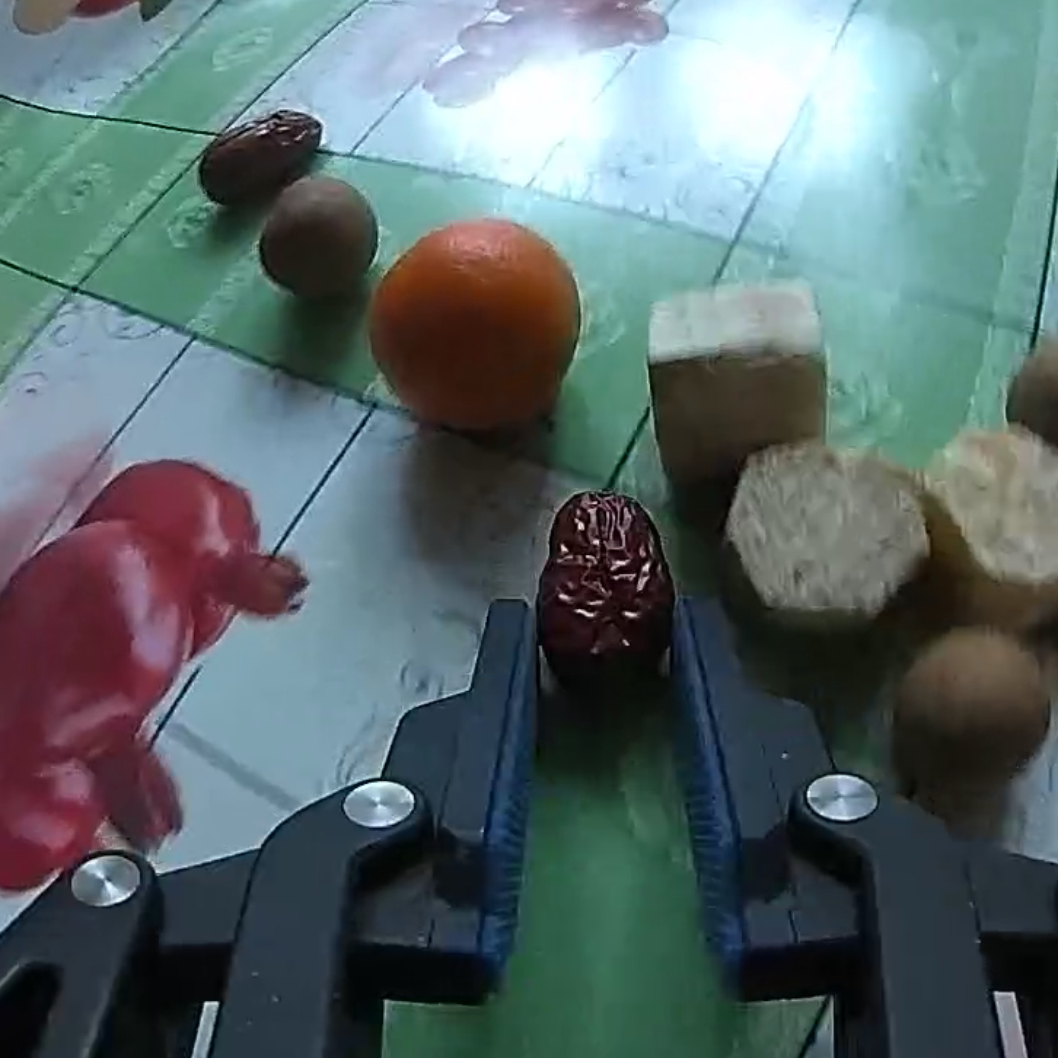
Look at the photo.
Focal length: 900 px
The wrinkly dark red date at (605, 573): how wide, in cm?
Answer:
Roughly 1.9 centimeters.
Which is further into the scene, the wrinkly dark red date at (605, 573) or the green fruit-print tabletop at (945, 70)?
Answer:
The farther one is the green fruit-print tabletop.
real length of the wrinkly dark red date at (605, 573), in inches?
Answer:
It's 1.2 inches long.
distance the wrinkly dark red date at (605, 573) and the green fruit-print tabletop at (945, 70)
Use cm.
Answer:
Around 16.3 centimeters.
